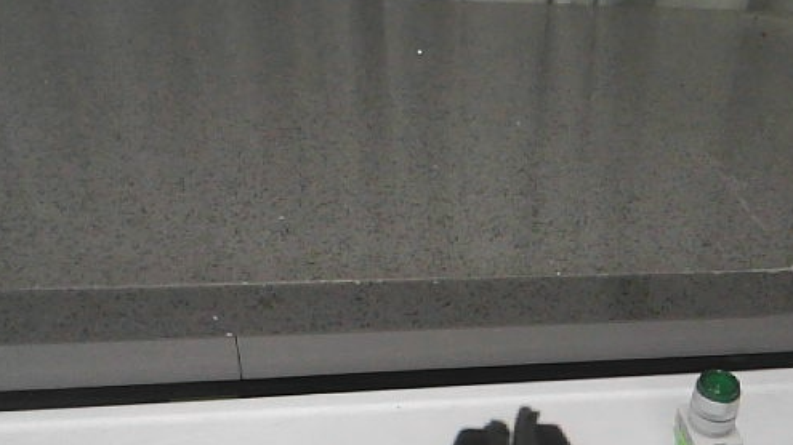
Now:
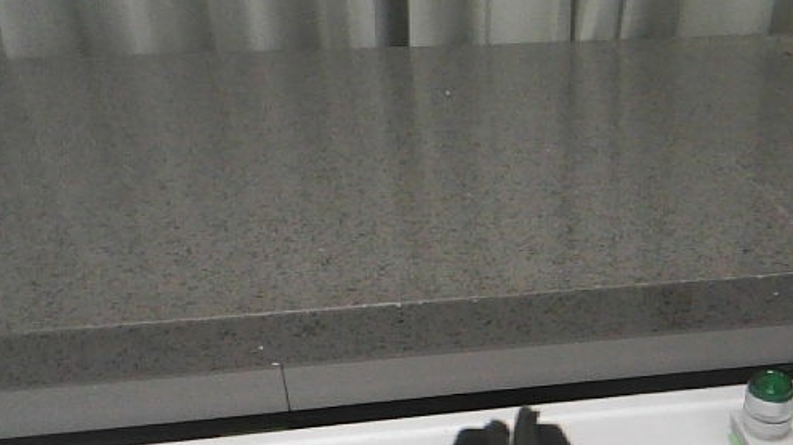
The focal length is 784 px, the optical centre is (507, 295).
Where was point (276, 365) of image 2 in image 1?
[229, 336]
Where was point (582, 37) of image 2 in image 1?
[560, 0]
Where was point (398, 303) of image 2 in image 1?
[357, 280]
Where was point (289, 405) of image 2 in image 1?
[237, 374]
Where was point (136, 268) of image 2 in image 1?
[88, 226]
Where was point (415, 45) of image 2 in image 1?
out of view
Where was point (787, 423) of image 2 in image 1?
[731, 422]
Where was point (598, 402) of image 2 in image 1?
[551, 384]
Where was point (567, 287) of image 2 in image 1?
[527, 273]
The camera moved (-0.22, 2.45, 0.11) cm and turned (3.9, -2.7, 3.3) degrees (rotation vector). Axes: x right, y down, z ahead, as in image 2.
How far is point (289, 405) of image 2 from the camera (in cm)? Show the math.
Match in image 1: (237, 374)
Lens distortion: small
Corrected for the turn = (237, 374) rotated by (-3.9, 2.7, -3.3) degrees = (282, 441)
Shift in y = 441 - 405 = 36 px
Pixels from centre = 441 - 295 = 146 px
Depth = (focal length * move down - pixels from centre * move ahead) / shift = (784 * 2.45 - 146 * 0.11) / 36 = (1920.8 - 16.06) / 36 = 1904.74 / 36 = 52.9 cm
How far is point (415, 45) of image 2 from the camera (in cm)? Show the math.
Match in image 1: out of view, so can't triangulate
Depth: about 103.0 cm
